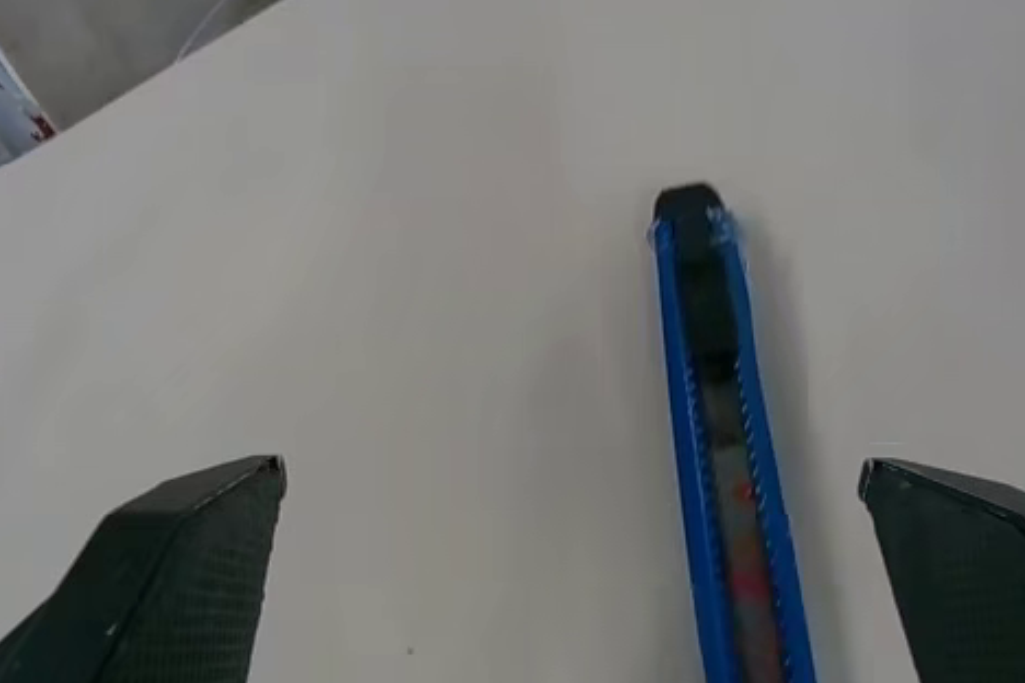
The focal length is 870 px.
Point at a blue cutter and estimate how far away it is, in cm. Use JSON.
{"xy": [743, 565], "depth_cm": 13.9}
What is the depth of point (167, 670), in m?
0.069
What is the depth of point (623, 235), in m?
0.190
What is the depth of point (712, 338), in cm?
16.2
